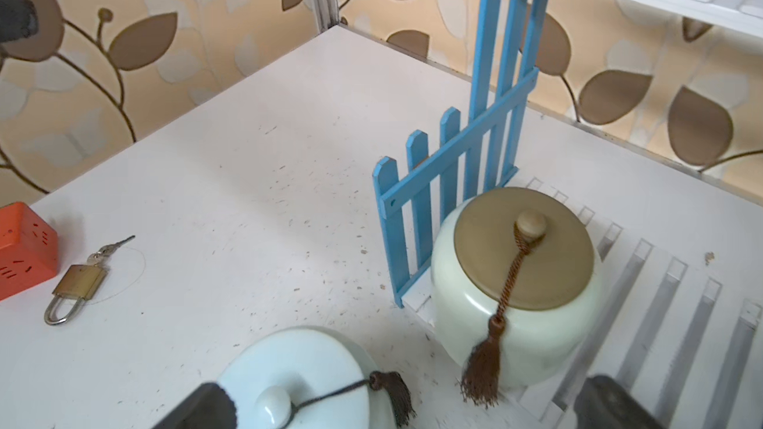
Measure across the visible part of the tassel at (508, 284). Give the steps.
Physical size ≈ 14.7 cm
Endpoints: (475, 403), (530, 210)
Size in the image = √((530 - 475)² + (403 - 210)²) = 201 px
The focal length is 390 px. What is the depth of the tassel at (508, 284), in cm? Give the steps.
Distance from the camera = focal length × physical size / size in the image = 390 × 14.7 / 201 = 28.5 cm
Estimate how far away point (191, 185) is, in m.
0.50
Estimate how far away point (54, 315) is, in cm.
39.0
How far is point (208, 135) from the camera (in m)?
0.56
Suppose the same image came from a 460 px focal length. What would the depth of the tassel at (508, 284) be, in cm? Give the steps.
Distance from the camera = focal length × physical size / size in the image = 460 × 14.7 / 201 = 33.6 cm
